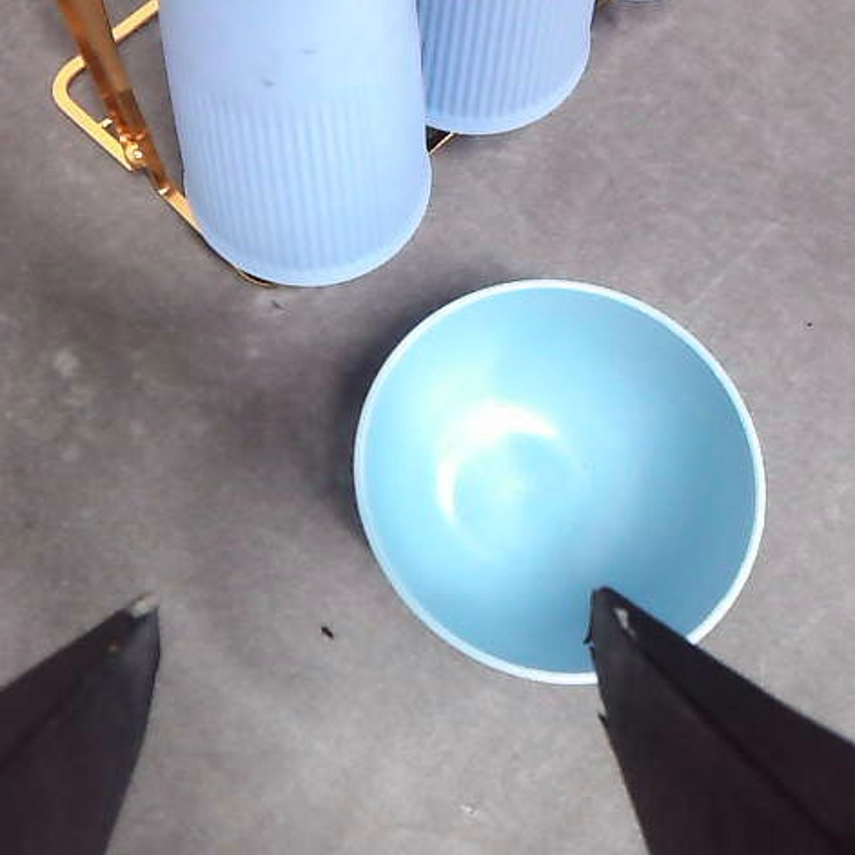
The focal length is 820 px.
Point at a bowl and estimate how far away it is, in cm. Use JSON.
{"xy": [565, 476], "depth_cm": 30.1}
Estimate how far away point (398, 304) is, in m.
0.324
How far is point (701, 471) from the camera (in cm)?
26.9
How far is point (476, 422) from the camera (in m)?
0.303
